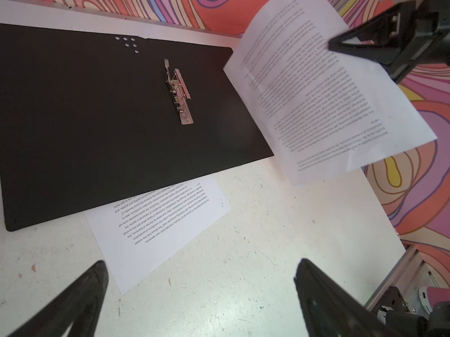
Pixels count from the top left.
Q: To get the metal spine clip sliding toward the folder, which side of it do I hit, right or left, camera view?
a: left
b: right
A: b
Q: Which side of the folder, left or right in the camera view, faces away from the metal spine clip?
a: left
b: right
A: a
